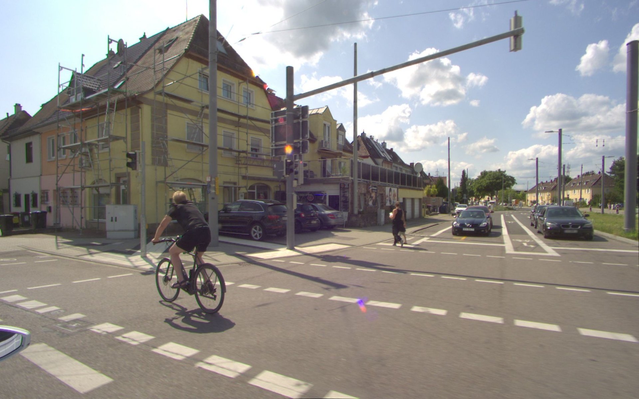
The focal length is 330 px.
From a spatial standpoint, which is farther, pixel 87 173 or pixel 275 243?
pixel 87 173

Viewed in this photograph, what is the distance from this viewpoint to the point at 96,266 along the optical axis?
8.83m

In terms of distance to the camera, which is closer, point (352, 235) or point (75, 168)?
point (352, 235)

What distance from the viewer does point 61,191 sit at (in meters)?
20.7

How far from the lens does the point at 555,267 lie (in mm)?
8389

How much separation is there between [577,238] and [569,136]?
2235 cm

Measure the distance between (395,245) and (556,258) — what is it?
16.9 feet

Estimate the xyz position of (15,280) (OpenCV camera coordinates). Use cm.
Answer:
(-633, 151, 680)

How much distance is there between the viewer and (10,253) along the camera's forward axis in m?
10.7

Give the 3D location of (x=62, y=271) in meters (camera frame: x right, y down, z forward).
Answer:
(-6.29, 1.54, 7.96)

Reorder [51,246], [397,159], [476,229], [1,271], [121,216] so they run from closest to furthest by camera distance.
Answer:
[1,271] → [51,246] → [121,216] → [476,229] → [397,159]

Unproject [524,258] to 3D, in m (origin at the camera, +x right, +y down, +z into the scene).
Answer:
(6.26, 1.55, 9.99)

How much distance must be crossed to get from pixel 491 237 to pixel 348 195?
8.32 metres

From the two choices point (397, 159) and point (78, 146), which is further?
point (397, 159)

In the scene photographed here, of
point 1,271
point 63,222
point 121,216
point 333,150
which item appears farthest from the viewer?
point 333,150

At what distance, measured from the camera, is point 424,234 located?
734 inches

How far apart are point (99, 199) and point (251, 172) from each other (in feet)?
27.2

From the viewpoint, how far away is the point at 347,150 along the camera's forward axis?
31.4 meters

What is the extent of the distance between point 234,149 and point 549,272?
51.2ft

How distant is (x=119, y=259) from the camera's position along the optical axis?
974 centimetres

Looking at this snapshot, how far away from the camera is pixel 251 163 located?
20903mm

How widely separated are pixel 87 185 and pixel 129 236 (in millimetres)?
3990

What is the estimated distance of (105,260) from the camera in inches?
375
